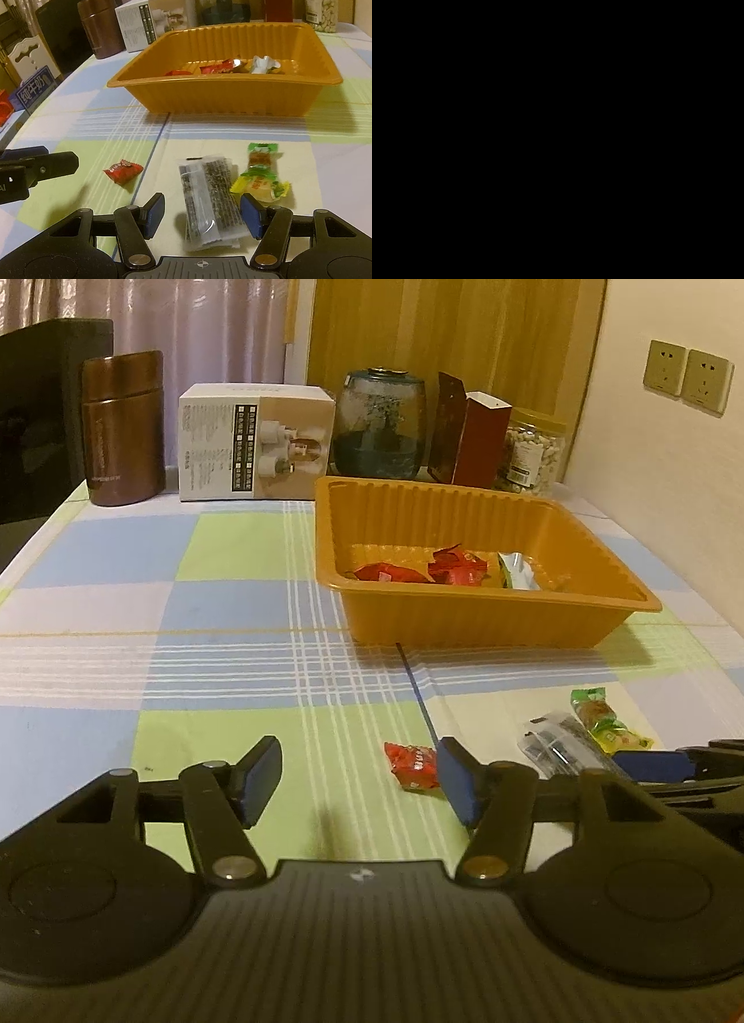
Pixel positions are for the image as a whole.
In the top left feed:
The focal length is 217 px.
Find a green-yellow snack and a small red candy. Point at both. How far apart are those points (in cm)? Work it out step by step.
Green-yellow snack: at (261, 177), depth ~ 17.4 cm
Small red candy: at (123, 171), depth ~ 21.0 cm
Gap in the image plane ~ 12.9 cm
Depth gap = 21.0 - 17.4 = 3.6 cm
Straight-line distance = sqrt(gap in the image plane**2 + depth gap**2) = sqrt(12.9**2 + 3.6**2) = 13.4 cm
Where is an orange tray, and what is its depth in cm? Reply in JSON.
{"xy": [226, 96], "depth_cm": 23.1}
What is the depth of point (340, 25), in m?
0.458
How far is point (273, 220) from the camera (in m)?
0.082
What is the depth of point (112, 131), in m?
0.284
